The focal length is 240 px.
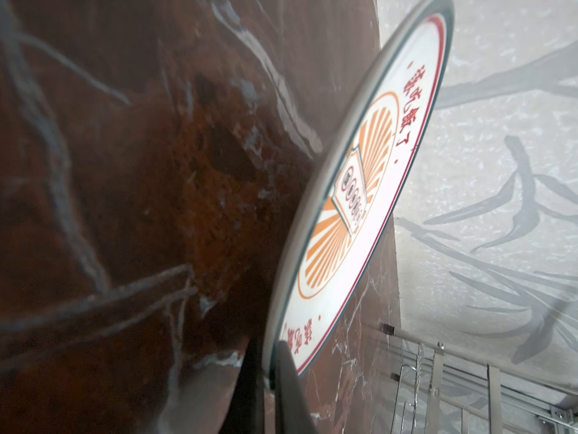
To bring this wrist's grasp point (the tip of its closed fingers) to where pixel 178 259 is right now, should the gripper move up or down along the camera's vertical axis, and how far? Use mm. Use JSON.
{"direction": "up", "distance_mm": 38}

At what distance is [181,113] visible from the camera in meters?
0.071

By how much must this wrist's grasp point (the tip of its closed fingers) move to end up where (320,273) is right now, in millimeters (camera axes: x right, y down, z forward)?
(25, -20, 47)

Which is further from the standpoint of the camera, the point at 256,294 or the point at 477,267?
the point at 477,267

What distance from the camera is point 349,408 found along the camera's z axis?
0.272m

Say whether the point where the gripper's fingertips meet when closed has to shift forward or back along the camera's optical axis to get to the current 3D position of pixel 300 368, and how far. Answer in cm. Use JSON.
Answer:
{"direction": "forward", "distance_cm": 4.9}

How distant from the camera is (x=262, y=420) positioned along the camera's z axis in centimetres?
6.5

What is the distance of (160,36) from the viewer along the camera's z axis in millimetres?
63

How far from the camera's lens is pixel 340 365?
23.1cm

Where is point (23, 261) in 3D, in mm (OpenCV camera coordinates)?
(-52, 8, 45)

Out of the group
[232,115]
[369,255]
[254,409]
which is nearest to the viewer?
[254,409]

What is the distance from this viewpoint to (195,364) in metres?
0.084

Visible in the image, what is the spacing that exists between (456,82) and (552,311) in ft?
1.477

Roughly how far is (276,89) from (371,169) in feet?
0.226

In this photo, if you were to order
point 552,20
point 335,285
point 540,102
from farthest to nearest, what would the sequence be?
point 540,102
point 552,20
point 335,285

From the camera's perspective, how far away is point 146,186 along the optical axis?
6.4 cm

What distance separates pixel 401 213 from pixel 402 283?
220mm

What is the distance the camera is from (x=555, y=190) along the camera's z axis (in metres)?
0.323

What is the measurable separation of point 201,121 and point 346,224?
0.101 m

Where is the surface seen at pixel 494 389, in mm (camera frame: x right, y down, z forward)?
(287, 225, 360)

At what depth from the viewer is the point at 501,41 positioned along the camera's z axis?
24.7cm

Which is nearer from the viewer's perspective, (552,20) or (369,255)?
(369,255)

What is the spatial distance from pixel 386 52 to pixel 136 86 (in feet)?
0.227

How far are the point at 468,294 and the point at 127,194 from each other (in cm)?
63.8

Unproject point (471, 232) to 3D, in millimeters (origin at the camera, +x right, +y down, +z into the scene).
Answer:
(295, 23, 415)

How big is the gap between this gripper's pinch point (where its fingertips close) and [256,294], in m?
0.025

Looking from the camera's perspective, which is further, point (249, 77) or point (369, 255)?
point (369, 255)
